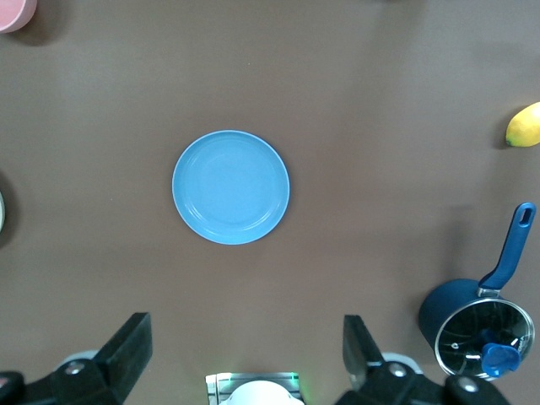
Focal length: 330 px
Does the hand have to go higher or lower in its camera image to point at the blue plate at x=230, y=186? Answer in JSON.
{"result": "up"}
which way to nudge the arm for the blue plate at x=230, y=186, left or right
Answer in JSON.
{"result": "left"}
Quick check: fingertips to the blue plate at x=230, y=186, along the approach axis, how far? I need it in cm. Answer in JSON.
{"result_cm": 41.2}
